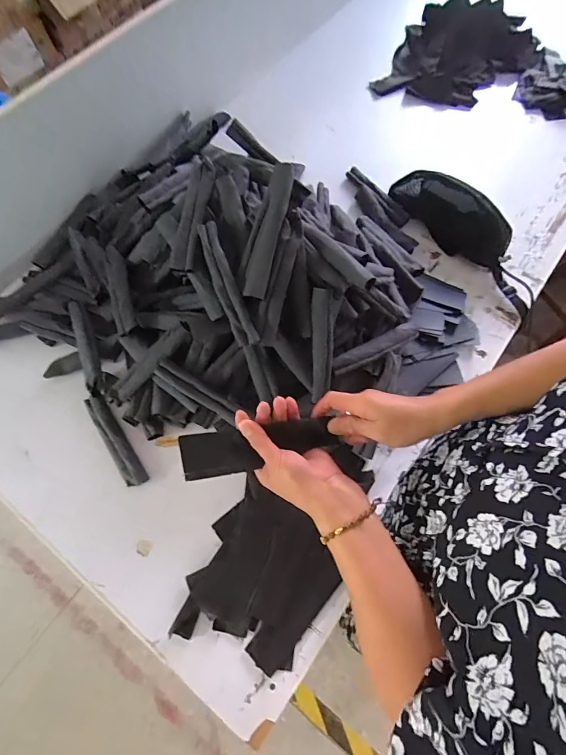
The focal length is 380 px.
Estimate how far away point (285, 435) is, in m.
0.434
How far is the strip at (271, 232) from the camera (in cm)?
53.3
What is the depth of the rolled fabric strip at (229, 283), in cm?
55.6
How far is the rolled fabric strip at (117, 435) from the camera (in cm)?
65.5
